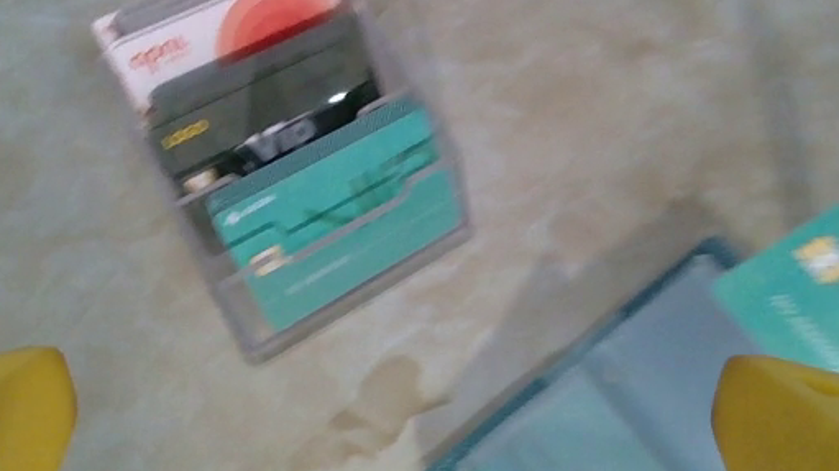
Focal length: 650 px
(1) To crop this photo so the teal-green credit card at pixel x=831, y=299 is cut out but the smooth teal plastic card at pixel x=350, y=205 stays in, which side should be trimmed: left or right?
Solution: right
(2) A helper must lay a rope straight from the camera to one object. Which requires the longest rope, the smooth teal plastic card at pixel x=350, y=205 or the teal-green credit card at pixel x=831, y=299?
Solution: the smooth teal plastic card
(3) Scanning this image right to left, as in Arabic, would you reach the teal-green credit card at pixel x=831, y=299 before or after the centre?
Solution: before
